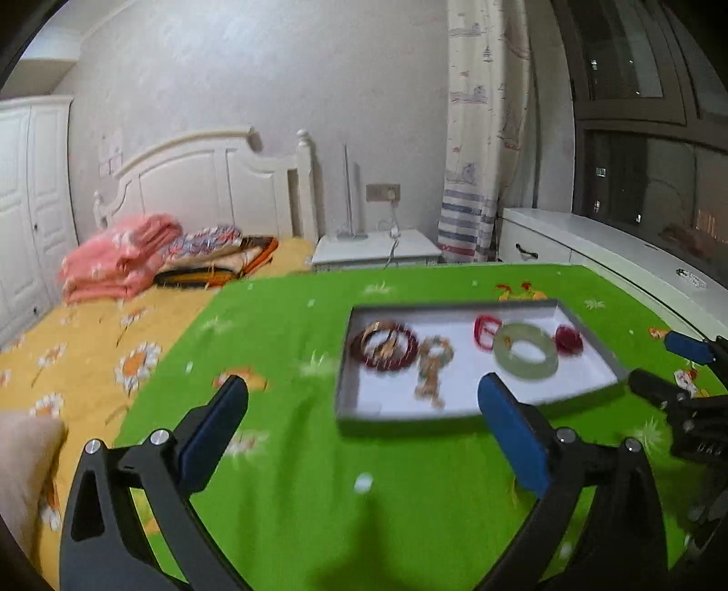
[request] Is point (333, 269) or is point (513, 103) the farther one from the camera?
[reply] point (333, 269)
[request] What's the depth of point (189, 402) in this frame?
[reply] 23.5 centimetres
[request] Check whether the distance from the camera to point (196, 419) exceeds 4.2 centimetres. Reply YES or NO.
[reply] YES
